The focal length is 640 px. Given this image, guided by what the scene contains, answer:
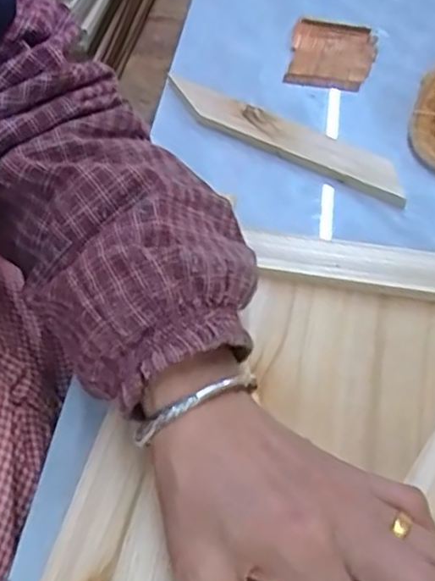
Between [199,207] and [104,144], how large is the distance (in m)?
0.053

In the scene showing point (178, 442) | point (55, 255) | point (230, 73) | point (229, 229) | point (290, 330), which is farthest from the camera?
point (230, 73)

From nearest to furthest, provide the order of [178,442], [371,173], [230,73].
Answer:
[178,442], [371,173], [230,73]

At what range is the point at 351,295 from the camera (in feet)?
1.187

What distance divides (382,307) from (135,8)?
0.682 metres

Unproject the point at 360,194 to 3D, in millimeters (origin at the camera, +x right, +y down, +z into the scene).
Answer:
(93, -62, 416)

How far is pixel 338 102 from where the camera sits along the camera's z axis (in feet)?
1.569

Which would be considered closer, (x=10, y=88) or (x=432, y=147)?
(x=10, y=88)

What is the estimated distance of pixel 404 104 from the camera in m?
0.461

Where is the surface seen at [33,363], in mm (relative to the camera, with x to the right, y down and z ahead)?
(-110, 43, 383)

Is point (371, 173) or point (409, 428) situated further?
point (371, 173)

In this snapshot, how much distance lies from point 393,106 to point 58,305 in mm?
300

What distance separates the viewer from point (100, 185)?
274mm

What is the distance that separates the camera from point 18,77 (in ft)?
0.912

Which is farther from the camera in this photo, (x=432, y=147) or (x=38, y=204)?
(x=432, y=147)

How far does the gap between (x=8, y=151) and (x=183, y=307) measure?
0.104m

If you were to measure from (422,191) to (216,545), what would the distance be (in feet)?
0.879

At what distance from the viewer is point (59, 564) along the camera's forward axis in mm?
290

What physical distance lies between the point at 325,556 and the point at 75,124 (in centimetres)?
20.3

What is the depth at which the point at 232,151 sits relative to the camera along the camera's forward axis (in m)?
0.454

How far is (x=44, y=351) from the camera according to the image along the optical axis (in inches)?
15.60

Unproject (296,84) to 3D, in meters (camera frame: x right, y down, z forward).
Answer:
(0.061, -0.160, 0.490)

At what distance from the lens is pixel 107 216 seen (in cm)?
27.6
